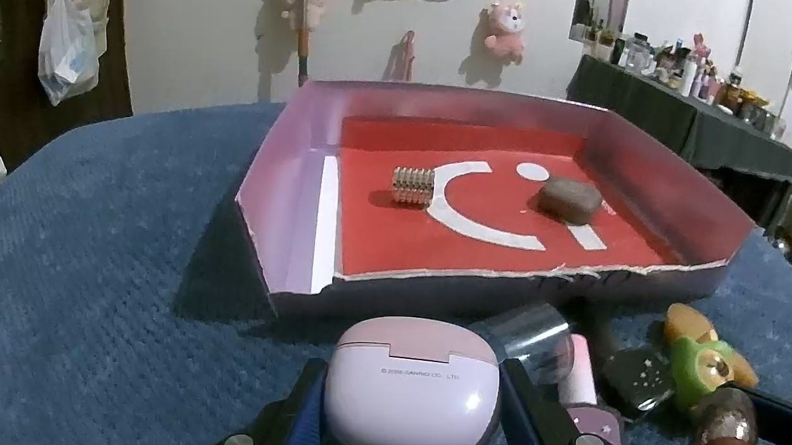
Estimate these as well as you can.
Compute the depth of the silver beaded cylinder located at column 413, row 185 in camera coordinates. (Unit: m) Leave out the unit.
0.274

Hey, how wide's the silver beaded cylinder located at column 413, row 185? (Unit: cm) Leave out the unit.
3.0

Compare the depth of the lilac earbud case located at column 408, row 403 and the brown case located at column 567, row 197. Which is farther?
brown case

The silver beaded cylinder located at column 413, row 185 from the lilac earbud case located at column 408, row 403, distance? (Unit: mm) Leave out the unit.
200

